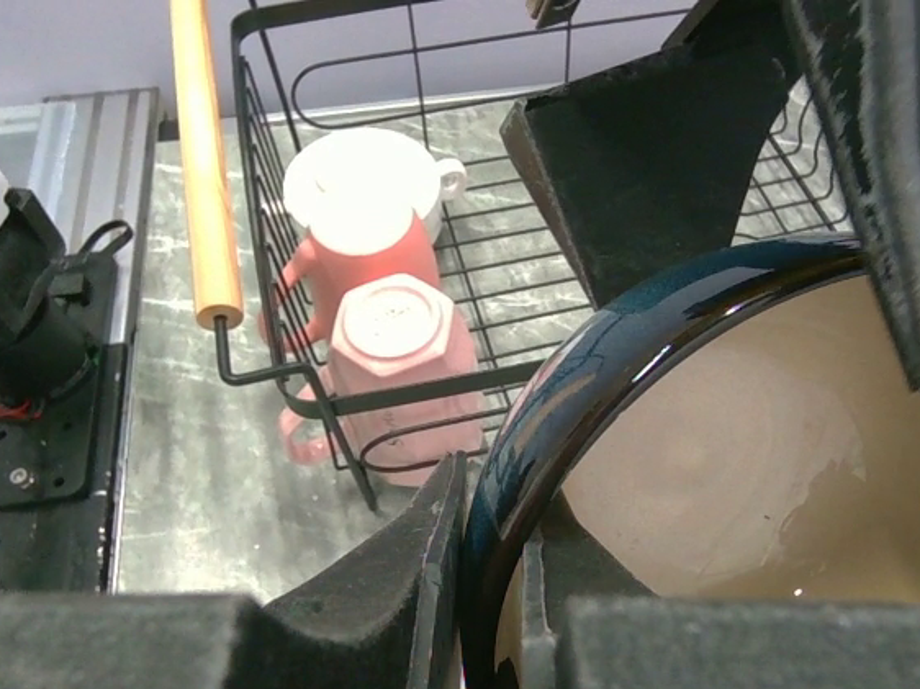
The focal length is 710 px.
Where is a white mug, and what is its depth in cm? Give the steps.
Pixel: (360, 156)
Endpoints: (286, 172), (462, 192)
Apparent size = sqrt((462 - 286)^2 + (192 - 172)^2) = 177 px
True size: about 12.9 cm
Depth = focal length * true size / apparent size = 710 * 12.9 / 177 = 51.7 cm
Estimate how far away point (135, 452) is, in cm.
45.9
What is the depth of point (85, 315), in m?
0.503
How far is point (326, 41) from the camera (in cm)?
62.9
